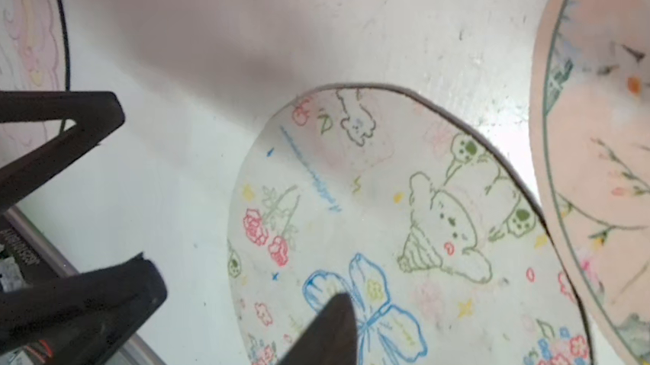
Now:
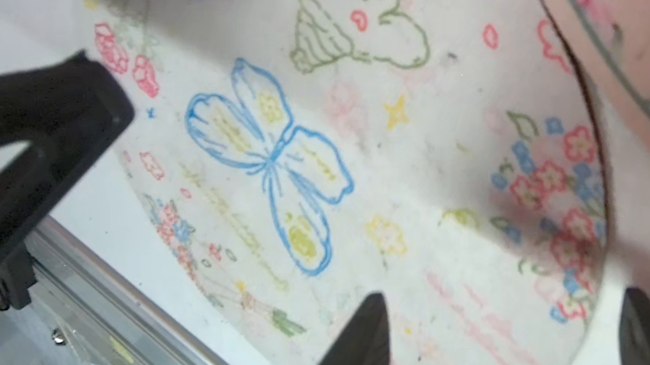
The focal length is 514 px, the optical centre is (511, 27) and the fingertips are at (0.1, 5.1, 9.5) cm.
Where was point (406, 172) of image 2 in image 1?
[466, 347]
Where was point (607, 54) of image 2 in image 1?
[596, 297]
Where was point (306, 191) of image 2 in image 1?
[390, 350]
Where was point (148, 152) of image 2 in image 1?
[263, 303]
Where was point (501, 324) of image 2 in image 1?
out of view
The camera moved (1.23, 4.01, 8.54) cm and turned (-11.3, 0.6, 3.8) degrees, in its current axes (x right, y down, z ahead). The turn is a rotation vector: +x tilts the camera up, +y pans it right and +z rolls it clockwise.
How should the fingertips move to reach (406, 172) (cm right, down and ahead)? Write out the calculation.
Same point in image 1: (466, 347)
Lens distortion: small
Without the rotation = (466, 347) rotated by (11.3, -0.6, -3.8) degrees = (481, 223)
Shift in x = 481 - 406 = 75 px
Pixels from centre = 481 - 511 = -30 px
Depth = (focal length · move right - pixels from centre · move ahead) / shift = (514 · 1.23 - (-30) · 8.54) / 75 = (632.22 - (-256.2)) / 75 = 888.42 / 75 = 11.8 cm
Right of the camera ≈ -2.4 cm
Down from the camera ≈ 3.1 cm
From the fingertips = (right, down, depth) - fingertips = (-2.4, 3.1, 11.8) - (0.1, 5.1, 9.5) = (-2.5, -2.0, 2.3) cm
Would the fingertips close on that exact spot? no
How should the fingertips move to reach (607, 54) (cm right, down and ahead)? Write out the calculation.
Same point in image 1: (596, 297)
Lens distortion: small, but non-square pixels can throw off triangulation
Depth ≈ 9.0 cm
Right of the camera = (x - centre x) · depth / focal length = (607 - 511) · 9.0 / 514 = 1.7 cm
Down from the camera = (y - centre y) · depth / focal length = (54 - 27) · 9.0 / 514 = 0.5 cm
From the fingertips = (right, down, depth) - fingertips = (1.7, 0.5, 9.0) - (0.1, 5.1, 9.5) = (1.6, -4.6, -0.5) cm
Would the fingertips close on that exact spot? no
